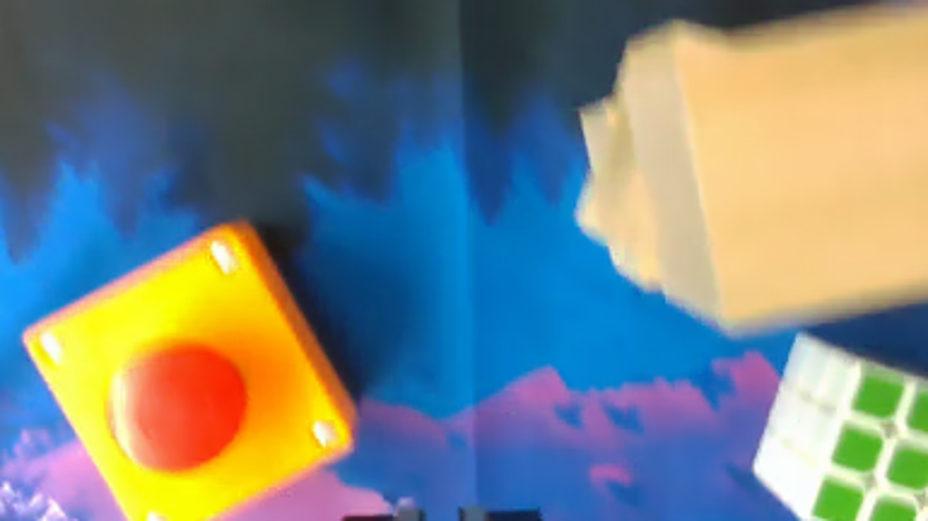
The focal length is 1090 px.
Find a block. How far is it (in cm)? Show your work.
Position in the image: (179, 360)
Opposite edges: (134, 273), (254, 499)
Span in pixels = sqrt((254 - 134)**2 + (499 - 273)**2) = 256 px
Real span ~ 7.9 cm
Distance from the camera = focal length * real span / span in pixels = 1090 * 7.9 / 256 = 33.6 cm
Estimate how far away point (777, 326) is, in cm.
40.2
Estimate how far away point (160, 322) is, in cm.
33.2
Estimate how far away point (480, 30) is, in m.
0.392
